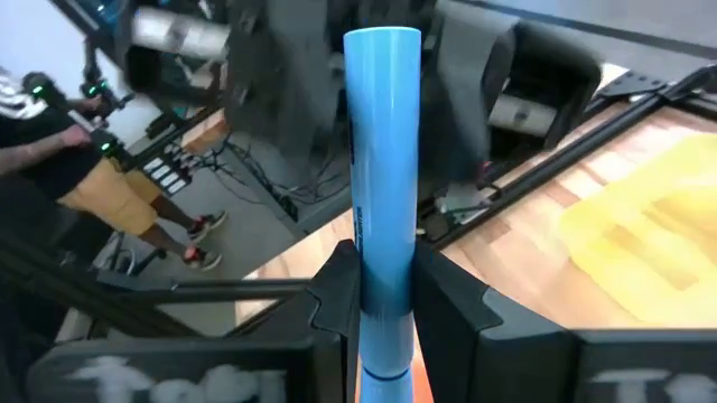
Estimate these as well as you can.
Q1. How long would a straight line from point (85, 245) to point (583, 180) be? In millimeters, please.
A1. 3220 mm

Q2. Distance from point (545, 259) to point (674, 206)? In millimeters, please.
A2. 149 mm

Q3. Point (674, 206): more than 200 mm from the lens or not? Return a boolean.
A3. True

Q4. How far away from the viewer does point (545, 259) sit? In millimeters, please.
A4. 441 mm

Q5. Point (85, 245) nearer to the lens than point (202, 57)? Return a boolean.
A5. False

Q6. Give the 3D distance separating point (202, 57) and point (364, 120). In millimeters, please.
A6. 93 mm

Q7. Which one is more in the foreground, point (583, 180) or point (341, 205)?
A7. Point (583, 180)

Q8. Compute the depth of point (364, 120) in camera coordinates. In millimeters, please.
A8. 81 mm

